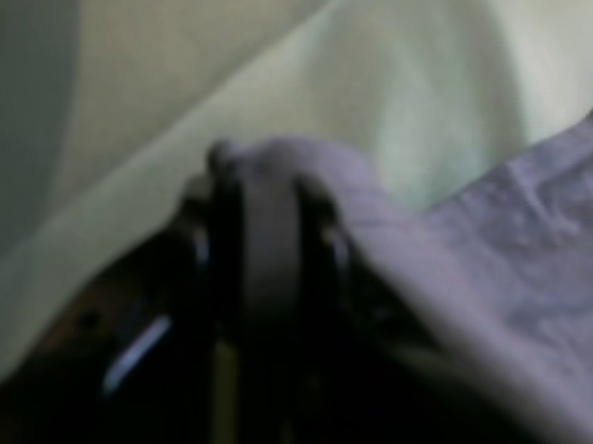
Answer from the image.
Question: The point at column 581, row 229: how much farther than the point at column 118, row 249?
Answer: Roughly 5.5 centimeters.

Question: What's the depth to the point at column 503, row 164?
Answer: Roughly 31.6 centimeters.

Question: What distance is the point at column 440, row 123 from the camera at?
Answer: Roughly 31.7 centimeters.

Question: What's the z-distance of the point at column 19, row 184 from the camera?
Answer: Roughly 25.4 centimeters.

Question: From where this photo was taken, how far away is the point at column 21, row 212?
Answer: Roughly 25.0 centimeters.

Question: What's the spatial distance between the point at column 503, row 164 and the point at column 118, row 249?
Answer: Roughly 17.6 centimeters.

Question: How far is the point at column 548, row 85 from me, looking through this camera?
Answer: Roughly 34.4 centimeters.

